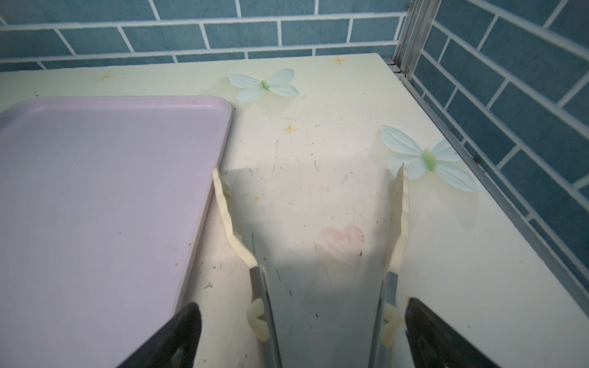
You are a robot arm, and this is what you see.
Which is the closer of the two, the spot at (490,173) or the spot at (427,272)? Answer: spot at (427,272)
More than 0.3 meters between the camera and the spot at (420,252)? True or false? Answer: false
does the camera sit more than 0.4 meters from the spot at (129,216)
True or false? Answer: false
